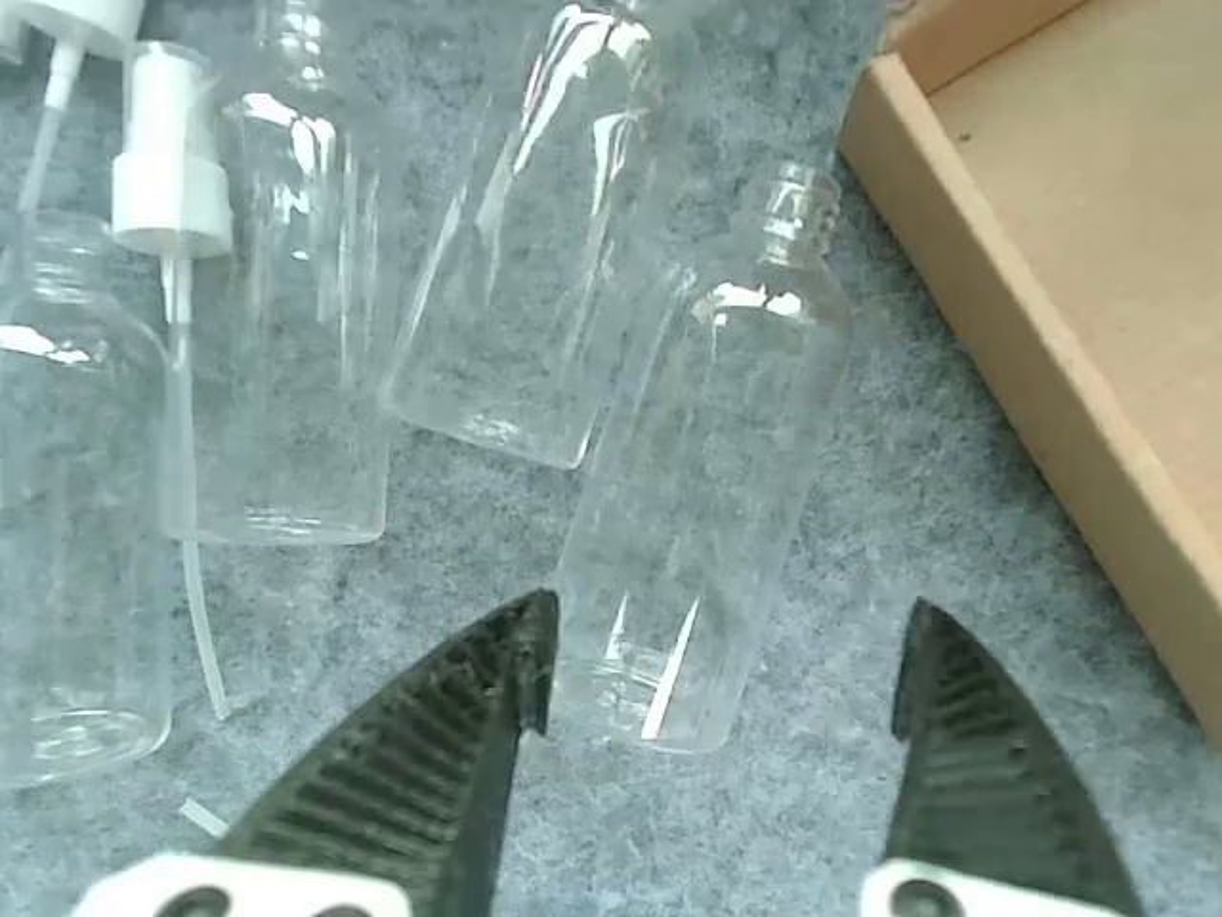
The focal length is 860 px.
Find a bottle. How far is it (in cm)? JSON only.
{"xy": [707, 463], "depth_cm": 18.9}
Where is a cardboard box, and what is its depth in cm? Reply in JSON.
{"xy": [1033, 142], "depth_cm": 18.4}
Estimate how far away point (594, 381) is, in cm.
19.2
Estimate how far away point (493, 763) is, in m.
0.09
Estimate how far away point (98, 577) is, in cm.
19.9
